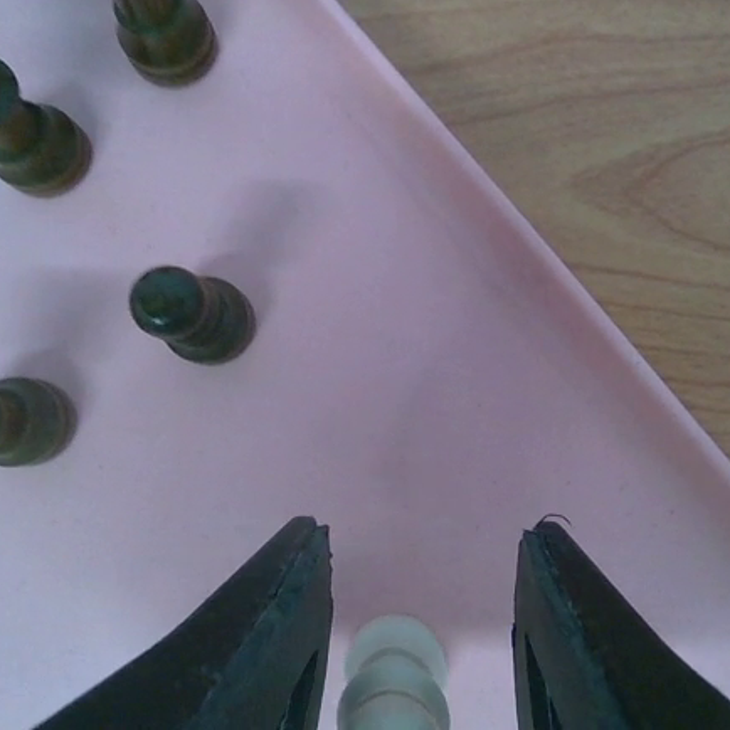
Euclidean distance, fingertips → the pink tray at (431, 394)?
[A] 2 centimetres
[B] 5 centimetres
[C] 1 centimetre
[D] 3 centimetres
D
